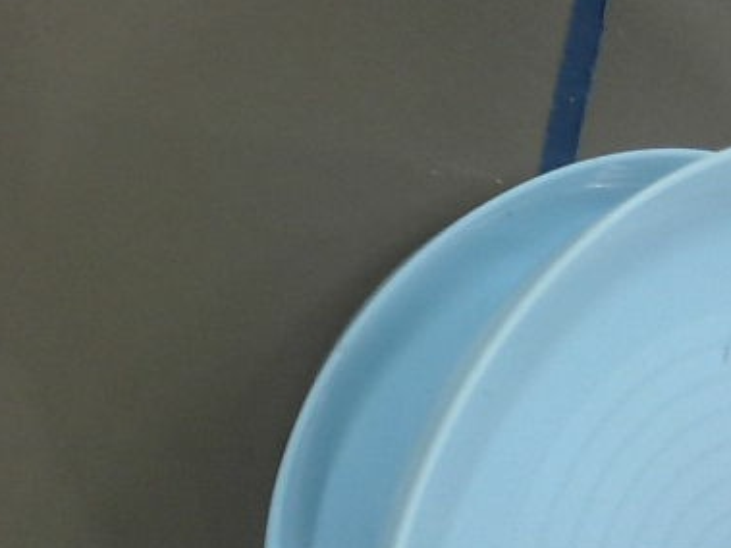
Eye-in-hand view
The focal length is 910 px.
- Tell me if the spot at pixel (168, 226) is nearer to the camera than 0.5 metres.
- yes
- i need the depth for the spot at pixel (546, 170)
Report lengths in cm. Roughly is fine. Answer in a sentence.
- The distance from the camera to the spot at pixel (546, 170) is 24 centimetres.
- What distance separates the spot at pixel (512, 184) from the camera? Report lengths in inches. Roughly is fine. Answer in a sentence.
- The distance from the camera to the spot at pixel (512, 184) is 9 inches.
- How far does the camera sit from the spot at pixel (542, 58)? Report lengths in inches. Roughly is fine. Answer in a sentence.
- Relative to the camera, the spot at pixel (542, 58) sits at a depth of 9 inches.
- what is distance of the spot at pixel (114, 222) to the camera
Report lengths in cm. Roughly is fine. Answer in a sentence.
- The estimated depth of the spot at pixel (114, 222) from the camera is 20 centimetres.
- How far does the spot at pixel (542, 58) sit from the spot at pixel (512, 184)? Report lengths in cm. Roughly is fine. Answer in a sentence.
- The distance separating the spot at pixel (512, 184) and the spot at pixel (542, 58) is roughly 3 centimetres.
